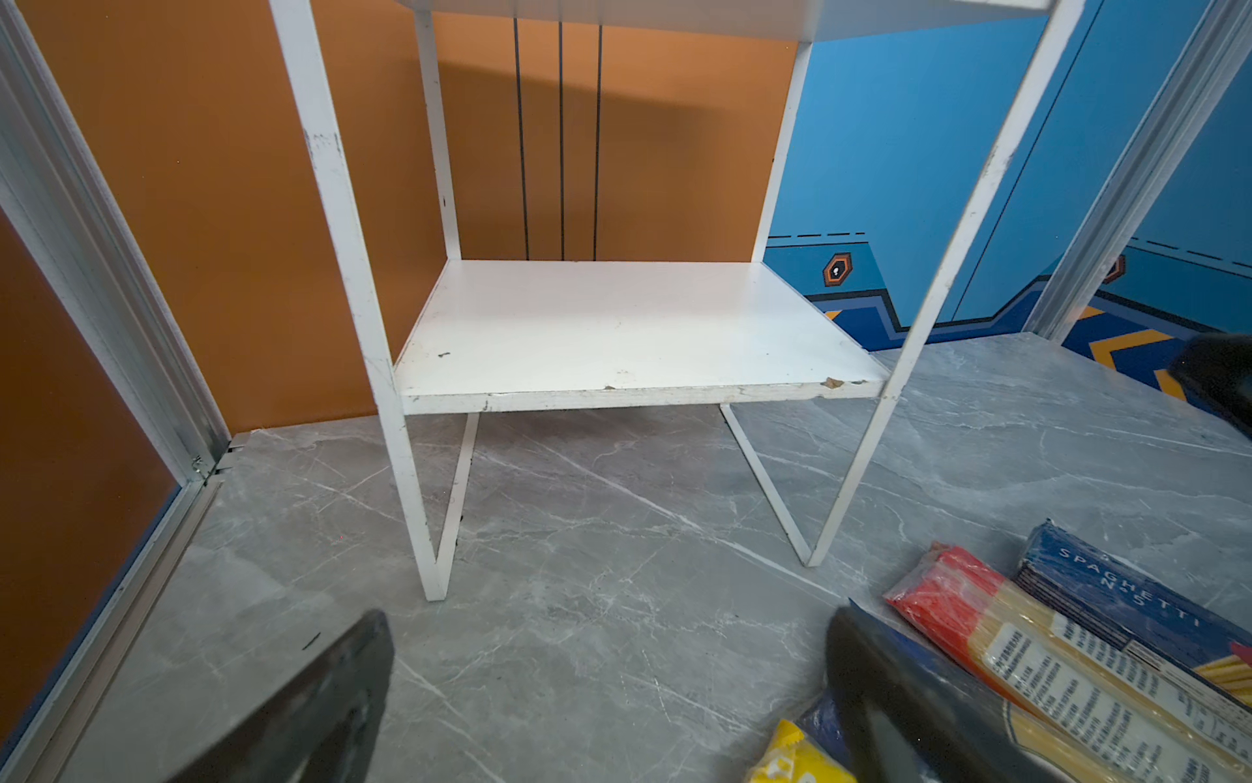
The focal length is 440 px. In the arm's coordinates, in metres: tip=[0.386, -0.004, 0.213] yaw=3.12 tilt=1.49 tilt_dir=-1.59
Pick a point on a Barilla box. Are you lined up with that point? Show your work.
Barilla box: at (1119, 621)
Going straight down, the gripper lands: below the image
Offset right in the image ≈ 0.343 m
Offset up in the image ≈ 0.111 m
Image right, in the arm's axes = (cos(yaw), sin(yaw)) = (cos(3.12), sin(3.12)) = (-1.000, 0.022)
Image up, in the arm's axes = (-sin(yaw), cos(yaw)) = (-0.022, -1.000)
Move = offset right · image right + offset up · image up = 0.343 · (-1.000, 0.022) + 0.111 · (-0.022, -1.000) = (-0.345, -0.103) m
Goal = tip + move = (0.386, -0.004) + (-0.345, -0.103) = (0.041, -0.107) m
Length of the move = √((-0.345)² + (-0.103)²) = 0.360 m
Lined up (within 0.02 m)? 0.360 ≥ 0.02, so no
